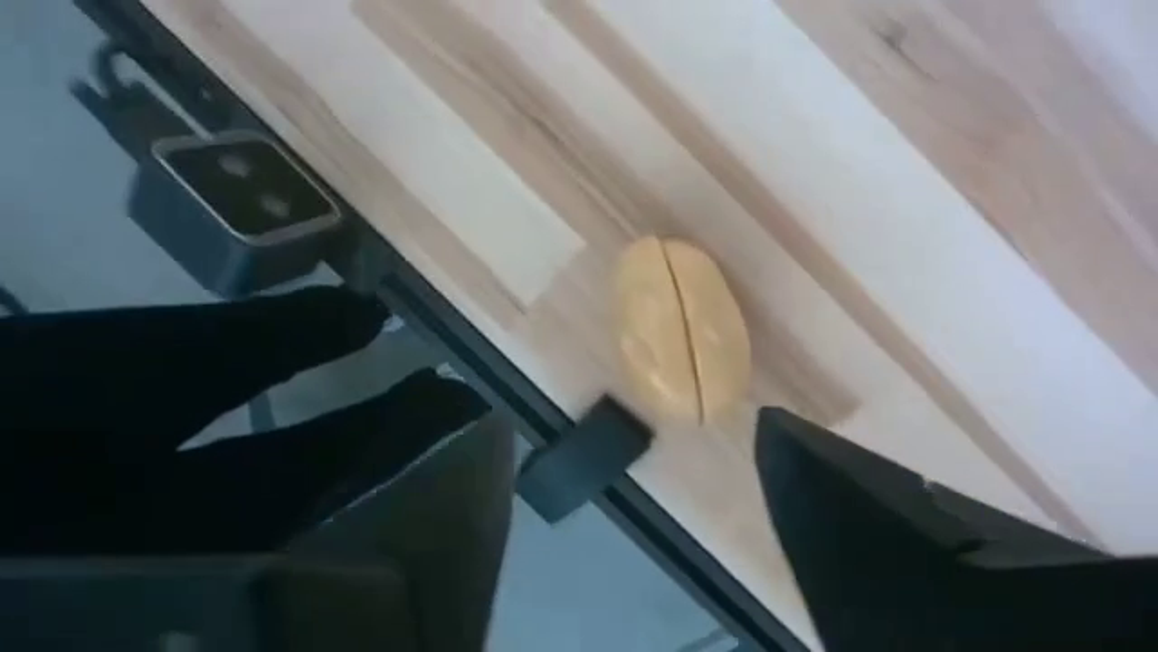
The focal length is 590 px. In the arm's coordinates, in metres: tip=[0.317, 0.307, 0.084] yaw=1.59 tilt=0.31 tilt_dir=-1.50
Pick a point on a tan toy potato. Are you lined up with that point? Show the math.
Tan toy potato: at (684, 346)
Where the gripper would land: (683, 328)
Error right in the image ≈ 0.001 m
Error up in the image ≈ -0.005 m
Image right, in the arm's axes = (cos(yaw), sin(yaw)) = (cos(1.59), sin(1.59)) = (-0.019, 1.000)
Image up, in the arm's axes = (-sin(yaw), cos(yaw)) = (-1.000, -0.019)
Move = error right · image right + error up · image up = 0.001 · (-0.019, 1.000) + (-0.005) · (-1.000, -0.019) = (0.005, 0.001) m
Target = tip + move = (0.317, 0.307) + (0.005, 0.001) = (0.322, 0.308) m
Distance to move = √(0.005² + 0.001²) = 0.005 m
Lined up (within 0.02 m)? 0.005 < 0.02, so yes
